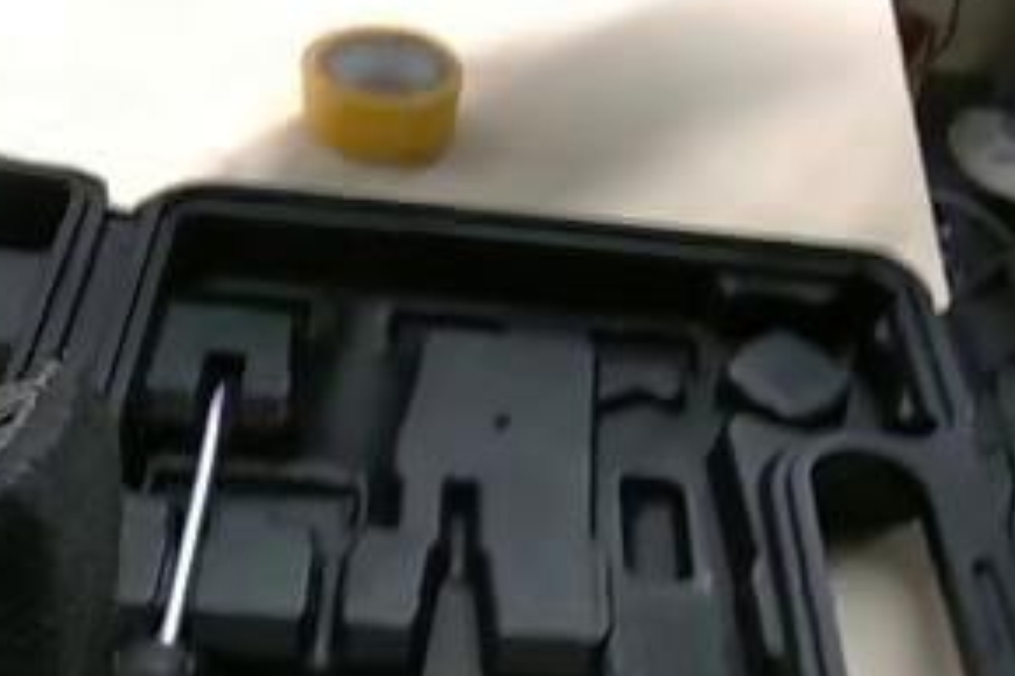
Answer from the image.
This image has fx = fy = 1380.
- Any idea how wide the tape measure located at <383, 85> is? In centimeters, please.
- Something like 4.3 centimeters.
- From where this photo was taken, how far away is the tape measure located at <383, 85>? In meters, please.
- It's roughly 0.368 meters from the lens.
